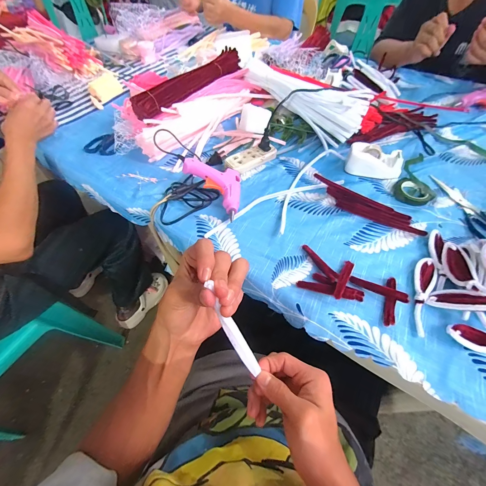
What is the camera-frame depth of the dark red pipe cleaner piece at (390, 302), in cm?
34.2
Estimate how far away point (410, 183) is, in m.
0.47
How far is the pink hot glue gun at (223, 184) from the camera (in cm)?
46.0
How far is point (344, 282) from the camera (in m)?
0.35
